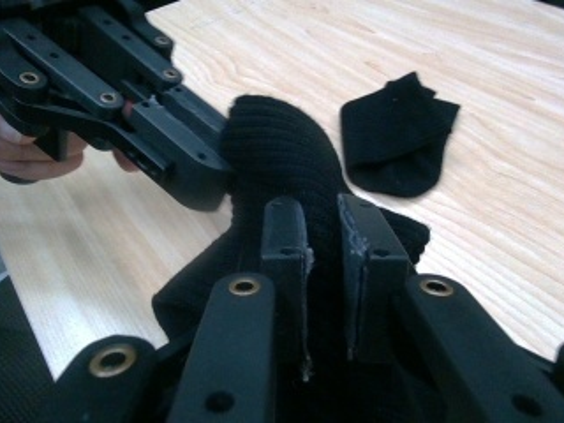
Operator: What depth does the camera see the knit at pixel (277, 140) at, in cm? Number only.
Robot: 10.4
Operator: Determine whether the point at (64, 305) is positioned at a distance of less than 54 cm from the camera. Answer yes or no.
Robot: yes
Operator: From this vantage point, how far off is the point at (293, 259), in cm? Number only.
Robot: 7.4
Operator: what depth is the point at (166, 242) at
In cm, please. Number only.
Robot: 25.2
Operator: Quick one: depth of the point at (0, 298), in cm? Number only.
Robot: 25.9
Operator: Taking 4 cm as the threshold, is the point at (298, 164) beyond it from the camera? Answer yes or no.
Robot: yes
